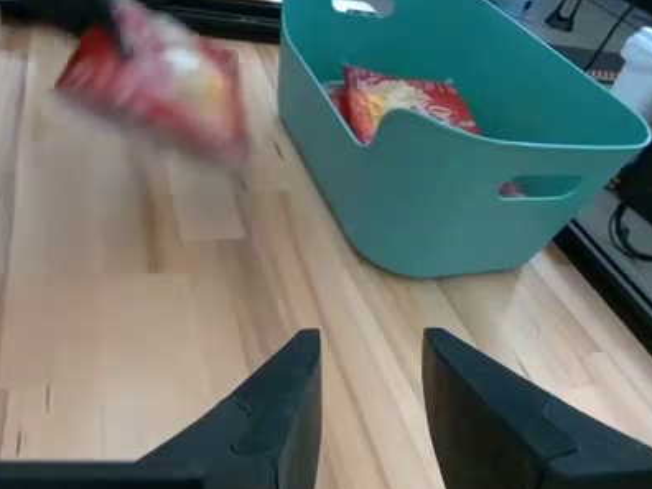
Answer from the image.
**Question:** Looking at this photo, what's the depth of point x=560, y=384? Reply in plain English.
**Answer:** Close to 31.9 cm.

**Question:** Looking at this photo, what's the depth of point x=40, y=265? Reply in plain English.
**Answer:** Close to 28.8 cm.

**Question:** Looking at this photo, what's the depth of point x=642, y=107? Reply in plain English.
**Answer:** Close to 212.1 cm.

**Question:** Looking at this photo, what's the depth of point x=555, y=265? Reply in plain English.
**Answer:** Close to 41.0 cm.

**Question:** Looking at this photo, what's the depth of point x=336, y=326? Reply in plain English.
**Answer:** Close to 30.9 cm.

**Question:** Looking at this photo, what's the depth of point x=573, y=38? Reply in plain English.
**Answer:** Close to 358.8 cm.

